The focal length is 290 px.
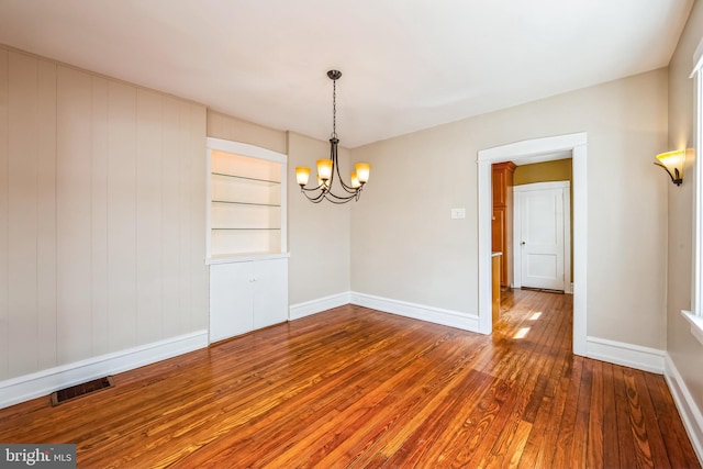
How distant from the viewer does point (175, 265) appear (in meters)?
3.07

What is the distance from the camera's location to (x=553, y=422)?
6.35 feet

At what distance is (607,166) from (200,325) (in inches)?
178

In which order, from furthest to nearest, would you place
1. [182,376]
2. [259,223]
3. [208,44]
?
[259,223], [182,376], [208,44]

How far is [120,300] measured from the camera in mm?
2705

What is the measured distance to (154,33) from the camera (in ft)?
6.79

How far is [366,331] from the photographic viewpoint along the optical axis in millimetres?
3695

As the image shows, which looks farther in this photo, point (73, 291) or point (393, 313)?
point (393, 313)

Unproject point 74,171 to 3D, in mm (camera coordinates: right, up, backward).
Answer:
(-2389, 539, -2467)

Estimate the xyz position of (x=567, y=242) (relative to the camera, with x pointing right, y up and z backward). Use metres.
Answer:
(4.38, -0.16, -5.82)

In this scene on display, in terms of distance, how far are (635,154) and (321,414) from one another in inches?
139

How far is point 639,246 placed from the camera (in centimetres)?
261

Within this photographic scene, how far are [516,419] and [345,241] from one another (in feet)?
11.4

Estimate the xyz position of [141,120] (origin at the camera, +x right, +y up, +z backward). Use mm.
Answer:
(-2070, 1124, -2818)

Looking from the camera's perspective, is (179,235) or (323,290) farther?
(323,290)

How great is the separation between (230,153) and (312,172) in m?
1.25

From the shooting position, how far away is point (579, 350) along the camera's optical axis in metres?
2.90

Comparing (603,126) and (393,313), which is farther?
(393,313)

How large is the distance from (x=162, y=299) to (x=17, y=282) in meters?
1.02

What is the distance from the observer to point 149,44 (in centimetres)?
219

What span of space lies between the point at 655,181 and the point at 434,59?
2.23 meters

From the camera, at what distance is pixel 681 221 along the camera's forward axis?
6.93 ft

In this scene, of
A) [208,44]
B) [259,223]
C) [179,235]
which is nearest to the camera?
[208,44]
